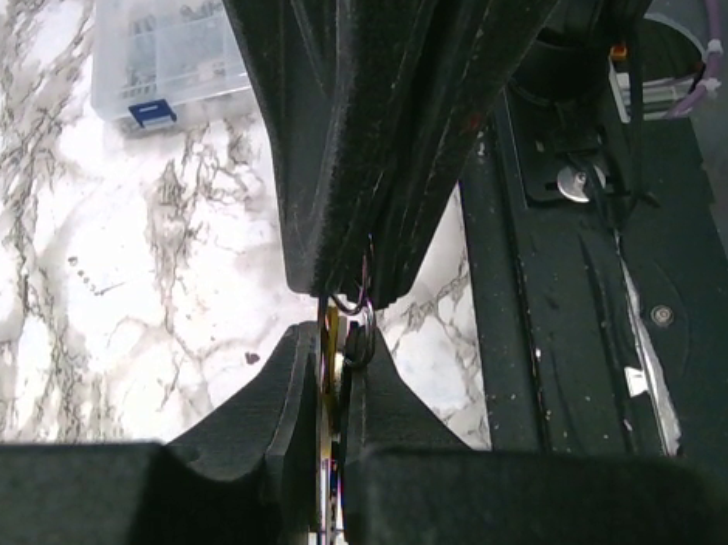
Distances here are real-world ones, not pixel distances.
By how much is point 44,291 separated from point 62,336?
40 mm

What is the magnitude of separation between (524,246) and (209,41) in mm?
274

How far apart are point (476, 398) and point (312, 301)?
0.388 feet

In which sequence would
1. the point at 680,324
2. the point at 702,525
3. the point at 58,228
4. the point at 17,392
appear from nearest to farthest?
the point at 702,525 < the point at 680,324 < the point at 17,392 < the point at 58,228

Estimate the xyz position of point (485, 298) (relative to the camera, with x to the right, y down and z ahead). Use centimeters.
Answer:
(7.6, 1.6, 38.3)

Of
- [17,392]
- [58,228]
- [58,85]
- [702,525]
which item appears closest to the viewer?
[702,525]

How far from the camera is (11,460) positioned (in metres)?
0.033

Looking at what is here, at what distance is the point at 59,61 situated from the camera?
0.509 metres

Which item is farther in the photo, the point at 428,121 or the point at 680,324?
the point at 680,324

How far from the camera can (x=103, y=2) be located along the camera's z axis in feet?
1.677

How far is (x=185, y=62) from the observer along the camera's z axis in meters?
0.441

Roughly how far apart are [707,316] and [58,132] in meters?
0.479

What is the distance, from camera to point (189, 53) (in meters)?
0.446

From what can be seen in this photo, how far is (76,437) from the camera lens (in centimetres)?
37.4

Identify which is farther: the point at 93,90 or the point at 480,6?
the point at 93,90

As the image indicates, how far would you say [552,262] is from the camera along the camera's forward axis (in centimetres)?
37.9

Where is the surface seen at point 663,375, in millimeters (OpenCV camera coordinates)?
(169, 58, 341)

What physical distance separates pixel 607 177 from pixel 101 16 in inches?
16.65

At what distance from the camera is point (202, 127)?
0.458 meters

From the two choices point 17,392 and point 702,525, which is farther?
point 17,392

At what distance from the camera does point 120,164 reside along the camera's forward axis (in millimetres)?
455

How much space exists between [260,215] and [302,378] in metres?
0.326

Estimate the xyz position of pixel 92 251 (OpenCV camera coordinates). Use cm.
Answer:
(-19.2, -1.5, 42.7)
